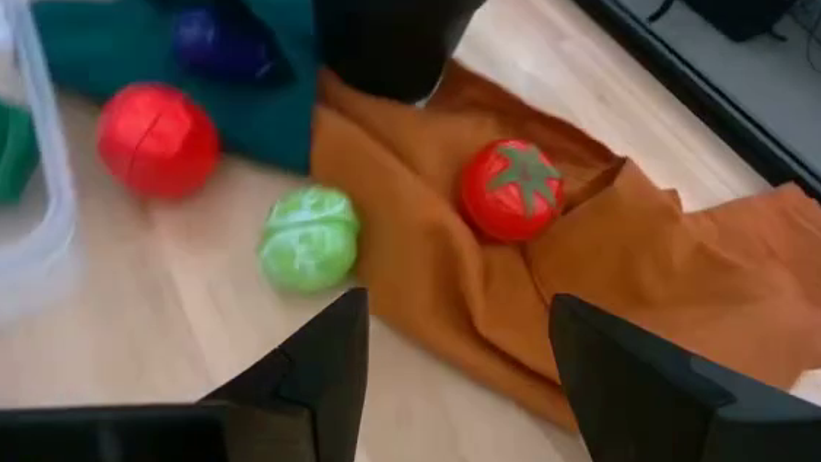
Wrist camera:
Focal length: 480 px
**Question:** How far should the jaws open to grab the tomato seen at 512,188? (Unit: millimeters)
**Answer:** Somewhere near 54 millimeters.

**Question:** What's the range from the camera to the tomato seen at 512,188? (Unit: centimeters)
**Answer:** That's 23.9 centimeters.

